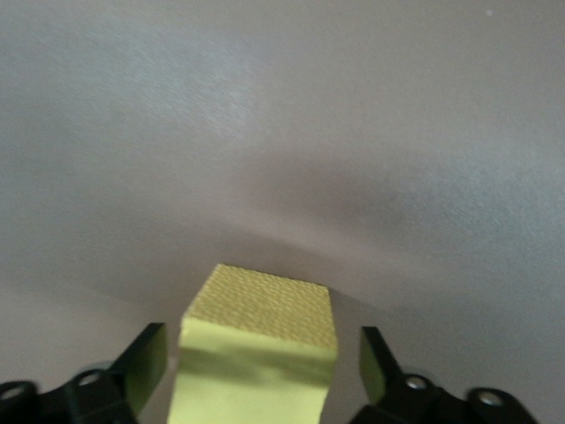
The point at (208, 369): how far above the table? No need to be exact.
60 mm.

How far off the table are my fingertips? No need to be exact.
27 mm.

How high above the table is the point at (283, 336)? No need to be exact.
57 mm.

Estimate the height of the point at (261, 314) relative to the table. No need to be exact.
44 mm.

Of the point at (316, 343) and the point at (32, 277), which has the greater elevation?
The point at (316, 343).

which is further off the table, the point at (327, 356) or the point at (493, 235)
The point at (327, 356).

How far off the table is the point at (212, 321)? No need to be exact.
57 mm.

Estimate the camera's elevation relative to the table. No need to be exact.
174 mm.

